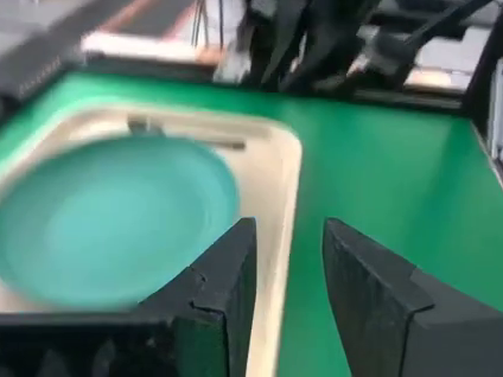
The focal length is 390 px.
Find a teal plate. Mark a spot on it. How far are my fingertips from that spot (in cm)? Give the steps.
Where the fingertips would meet: at (290, 234), depth ~ 11.0 cm
Teal plate: at (115, 212), depth ~ 44.6 cm
Forward = object depth - fingertip depth = 44.6 - 11.0 = 33.6 cm
Right of the fingertips ~ -17.3 cm
Down from the fingertips ~ 3.4 cm
Distance = sqrt(forward**2 + right**2 + down**2) = sqrt(33.6**2 + (-17.3)**2 + 3.4**2) = 37.9 cm
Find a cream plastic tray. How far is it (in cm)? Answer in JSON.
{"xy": [263, 163], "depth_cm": 54.6}
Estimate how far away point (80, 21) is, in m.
3.262
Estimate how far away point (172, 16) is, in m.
3.432
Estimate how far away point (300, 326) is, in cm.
36.3
